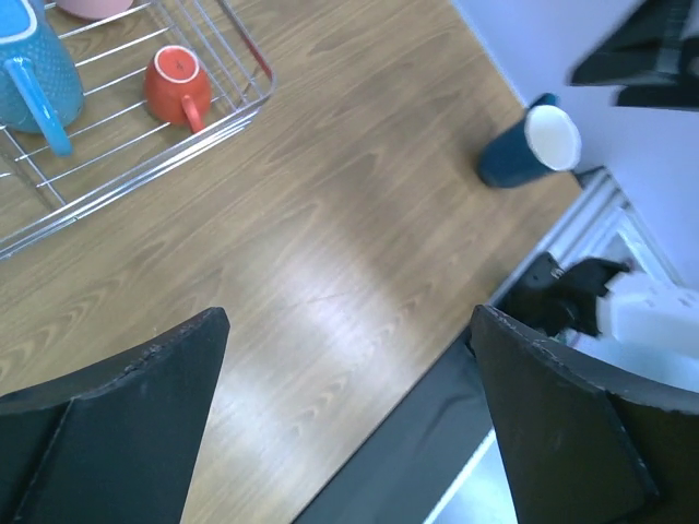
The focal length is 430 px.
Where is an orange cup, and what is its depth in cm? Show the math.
Location: (178, 87)
Endpoints: (168, 121), (188, 50)
Apparent span = √((188 − 168)² + (121 − 50)²) = 74 px
Real span ≈ 7.2 cm
Depth = focal length × real span ÷ apparent span = 430 × 7.2 ÷ 74 = 41.8 cm
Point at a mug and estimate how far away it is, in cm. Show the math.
Location: (540, 146)
Endpoints: (510, 129), (550, 172)
Apparent span = √((550 − 510)² + (172 − 129)²) = 59 px
Real span ≈ 7.4 cm
Depth = focal length × real span ÷ apparent span = 430 × 7.4 ÷ 59 = 53.9 cm
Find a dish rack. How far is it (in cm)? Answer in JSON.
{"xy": [125, 147], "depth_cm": 43.9}
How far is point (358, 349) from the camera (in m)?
0.504
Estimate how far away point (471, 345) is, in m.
0.550
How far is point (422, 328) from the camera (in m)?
0.540
